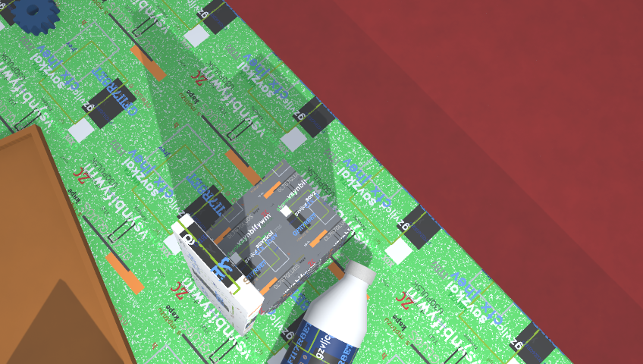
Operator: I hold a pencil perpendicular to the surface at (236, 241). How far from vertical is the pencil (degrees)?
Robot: about 0°
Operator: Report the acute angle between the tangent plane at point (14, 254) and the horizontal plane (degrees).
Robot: about 0°
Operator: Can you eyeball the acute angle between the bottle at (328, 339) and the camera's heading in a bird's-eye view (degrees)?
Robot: about 26°
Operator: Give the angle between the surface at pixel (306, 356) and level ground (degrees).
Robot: about 23°
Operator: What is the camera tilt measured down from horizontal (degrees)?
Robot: about 79°
